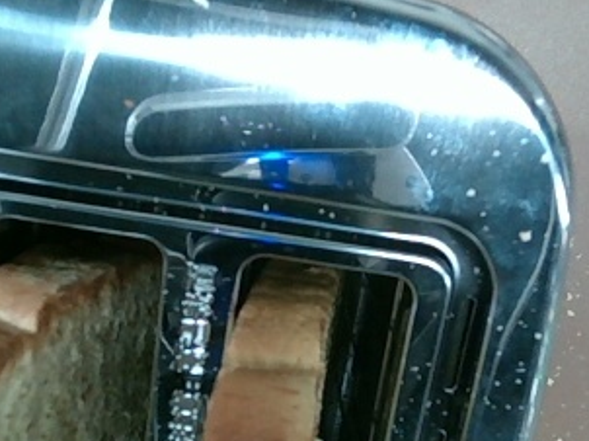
<question>what depth is the spot at pixel (x=361, y=239) at
(in mm)</question>
<answer>150 mm</answer>
<question>Give the 3D distance separating the spot at pixel (x=65, y=280) and the spot at pixel (x=361, y=239). (in mm)</question>
<answer>61 mm</answer>
<question>Relative to the spot at pixel (x=556, y=268), how far back does the spot at pixel (x=584, y=75) sit, in mm?</question>
<answer>171 mm</answer>
<question>What distance separates the spot at pixel (x=420, y=391) from the camera, in mm?</question>
<answer>157 mm</answer>
<question>How far off is the spot at pixel (x=342, y=153) from whoever took this picture, in mm?</question>
<answer>146 mm</answer>
<question>Find the depth of the spot at pixel (x=65, y=280). (in mm)</question>
<answer>153 mm</answer>
<question>Distance, the spot at pixel (x=342, y=153) to the spot at pixel (x=170, y=26), in mm?</question>
<answer>39 mm</answer>
